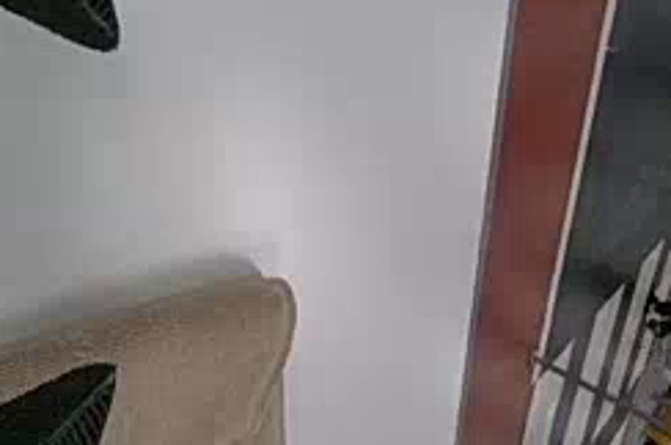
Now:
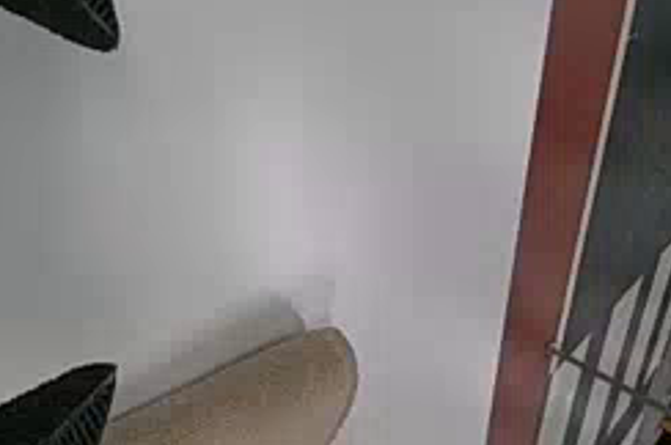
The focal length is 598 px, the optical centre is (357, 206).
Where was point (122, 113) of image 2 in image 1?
[82, 112]
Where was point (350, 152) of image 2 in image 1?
[307, 153]
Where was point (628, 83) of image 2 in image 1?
[607, 94]
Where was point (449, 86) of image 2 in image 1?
[406, 91]
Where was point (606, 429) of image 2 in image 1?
[590, 438]
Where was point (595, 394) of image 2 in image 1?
[578, 402]
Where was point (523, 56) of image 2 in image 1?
[480, 64]
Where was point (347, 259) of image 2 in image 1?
[307, 256]
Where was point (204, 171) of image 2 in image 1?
[163, 168]
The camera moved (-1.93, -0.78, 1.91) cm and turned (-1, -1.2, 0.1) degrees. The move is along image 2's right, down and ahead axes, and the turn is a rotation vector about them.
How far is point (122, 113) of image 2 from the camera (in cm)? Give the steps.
Match in image 1: (82, 112)
Lens distortion: small
Corrected for the turn = (82, 112) rotated by (1, 1.2, -0.1) degrees = (96, 103)
Disparity in x = 96 - 122 = -26 px
Pixels from centre = 96 - 357 = -261 px
Depth = (focal length * move right - pixels from centre * move ahead) / disparity = (598 * (-1.93) - (-261) * 1.91) / (-26) = (-1154.14 - (-498.51)) / (-26) = -655.63 / (-26) = 25.2 cm
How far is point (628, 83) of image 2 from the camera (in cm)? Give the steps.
Match in image 1: (607, 94)
Lens distortion: small
Corrected for the turn = (607, 94) rotated by (1, 1.2, -0.1) degrees = (623, 82)
Disparity in x = 623 - 628 = -5 px, too small to triangulate
Depth by eye ≈ 297.8 cm
